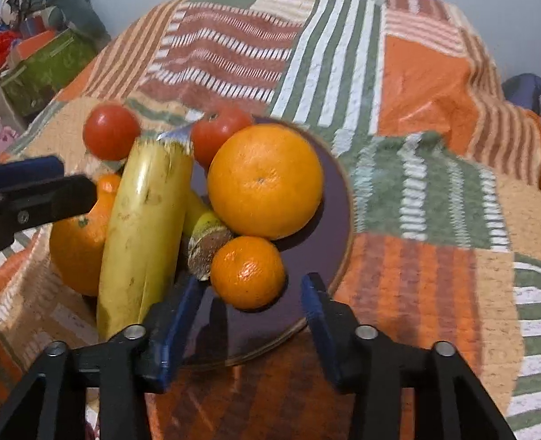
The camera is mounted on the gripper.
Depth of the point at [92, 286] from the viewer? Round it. 0.13 m.
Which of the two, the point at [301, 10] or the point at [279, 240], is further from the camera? The point at [301, 10].
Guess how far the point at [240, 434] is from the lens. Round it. 0.10 m.
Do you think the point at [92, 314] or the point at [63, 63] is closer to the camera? The point at [92, 314].
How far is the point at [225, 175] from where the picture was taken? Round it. 0.14 m.
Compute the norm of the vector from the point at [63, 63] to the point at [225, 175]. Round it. 1.48 m.
